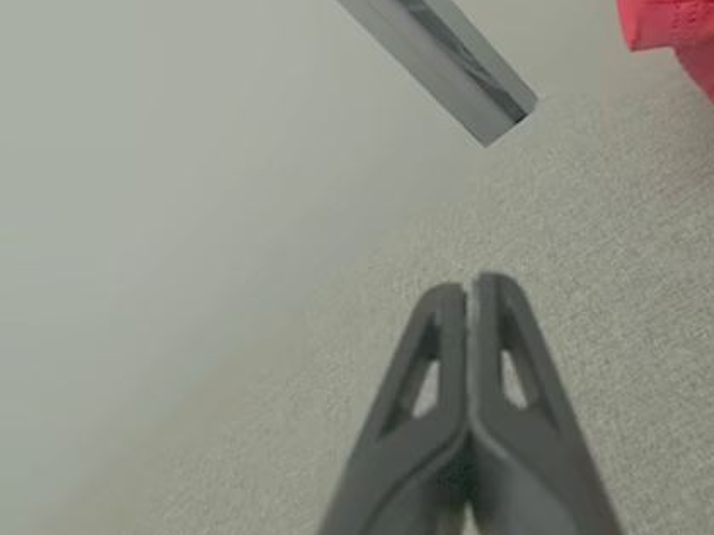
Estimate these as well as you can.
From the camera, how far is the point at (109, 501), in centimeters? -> Roughly 54.1cm
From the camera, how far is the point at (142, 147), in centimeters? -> Roughly 81.3cm
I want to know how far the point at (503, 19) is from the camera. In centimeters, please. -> Roughly 72.4cm
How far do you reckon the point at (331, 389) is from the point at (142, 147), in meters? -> Roughly 0.484m
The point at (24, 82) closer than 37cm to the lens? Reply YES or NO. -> NO
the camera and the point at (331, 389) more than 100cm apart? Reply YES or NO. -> NO
